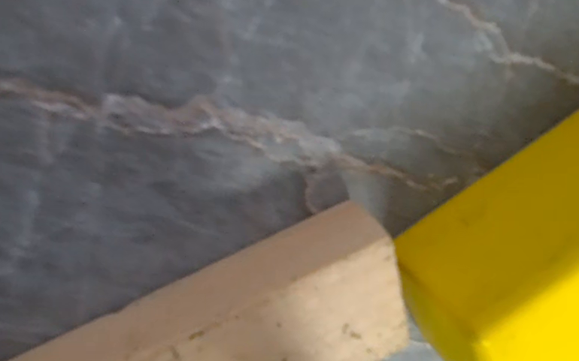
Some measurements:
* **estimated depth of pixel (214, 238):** 3 inches
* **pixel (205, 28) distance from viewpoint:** 3 inches
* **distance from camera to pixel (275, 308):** 3 inches
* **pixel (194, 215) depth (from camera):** 3 inches
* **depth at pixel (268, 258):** 3 inches
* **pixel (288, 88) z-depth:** 3 inches
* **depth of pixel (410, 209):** 4 inches
